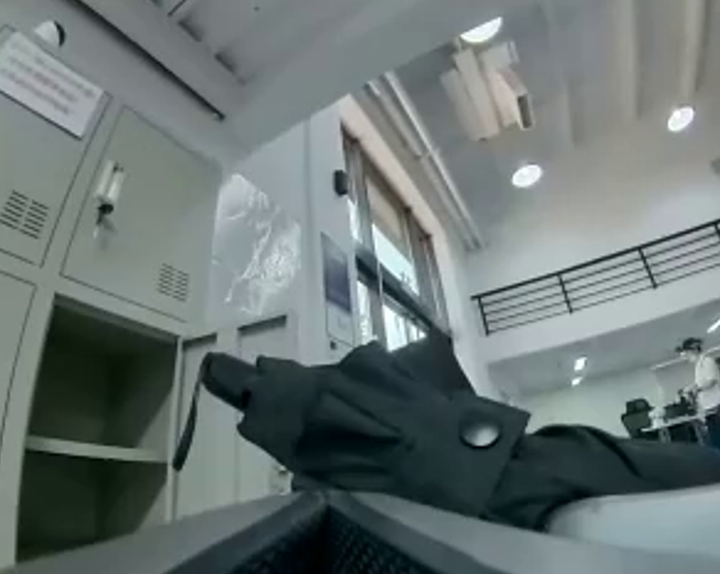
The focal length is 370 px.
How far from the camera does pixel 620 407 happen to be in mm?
5375

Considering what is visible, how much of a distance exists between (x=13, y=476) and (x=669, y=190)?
7282mm

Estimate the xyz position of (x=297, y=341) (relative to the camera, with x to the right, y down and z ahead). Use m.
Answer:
(-0.093, 0.081, 0.542)

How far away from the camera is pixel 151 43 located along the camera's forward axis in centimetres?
126.9

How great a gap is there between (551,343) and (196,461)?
20.021 ft

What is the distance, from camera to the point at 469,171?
571.7 centimetres

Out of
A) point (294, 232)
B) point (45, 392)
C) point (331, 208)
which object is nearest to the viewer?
point (45, 392)

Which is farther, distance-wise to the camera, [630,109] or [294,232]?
[630,109]

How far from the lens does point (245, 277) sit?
0.997 m

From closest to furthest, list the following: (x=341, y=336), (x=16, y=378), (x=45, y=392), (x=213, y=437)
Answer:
(x=16, y=378)
(x=213, y=437)
(x=45, y=392)
(x=341, y=336)

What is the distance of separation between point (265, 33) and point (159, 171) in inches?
48.57

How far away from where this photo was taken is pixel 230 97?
1.649 m

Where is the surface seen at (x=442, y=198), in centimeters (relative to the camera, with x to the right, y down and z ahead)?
(131.5, -141.1, 580.1)

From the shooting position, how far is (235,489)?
18.67 inches

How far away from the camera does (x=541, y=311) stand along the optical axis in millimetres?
5844

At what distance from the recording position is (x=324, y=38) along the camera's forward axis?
148.1 centimetres

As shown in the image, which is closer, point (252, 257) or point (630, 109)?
point (252, 257)

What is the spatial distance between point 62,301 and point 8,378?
14.5cm

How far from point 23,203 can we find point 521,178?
640.1 cm

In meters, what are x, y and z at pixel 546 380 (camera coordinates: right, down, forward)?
(3.378, 1.667, 6.287)

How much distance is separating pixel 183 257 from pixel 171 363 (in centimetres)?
22.1

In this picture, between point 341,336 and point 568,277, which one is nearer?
point 341,336

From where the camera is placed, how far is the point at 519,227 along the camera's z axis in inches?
249.60
